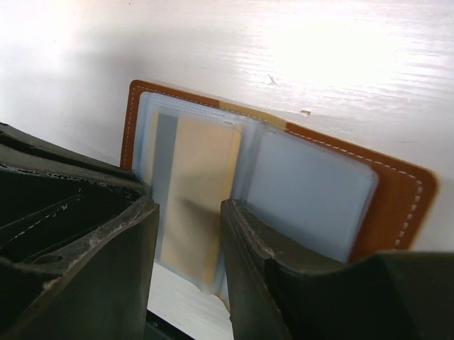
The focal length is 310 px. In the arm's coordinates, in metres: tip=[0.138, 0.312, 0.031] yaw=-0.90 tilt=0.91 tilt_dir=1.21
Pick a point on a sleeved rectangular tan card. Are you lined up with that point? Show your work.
Sleeved rectangular tan card: at (202, 163)
Where the gripper would land if lowered straight down: (205, 200)
Error right in the image ≈ -0.001 m
Error up in the image ≈ 0.020 m
Image right, in the arm's axes = (cos(yaw), sin(yaw)) = (cos(-0.90), sin(-0.90)) = (0.622, -0.783)
Image up, in the arm's axes = (-sin(yaw), cos(yaw)) = (0.783, 0.622)
Move = error right × image right + error up × image up = -0.001 × (0.622, -0.783) + 0.020 × (0.783, 0.622) = (0.015, 0.013) m
Goal = tip + move = (0.138, 0.312) + (0.015, 0.013) = (0.153, 0.325) m
Distance to move = √(0.015² + 0.013²) = 0.01985 m
Lined up (within 0.02 m)? 0.01985 < 0.02, so yes
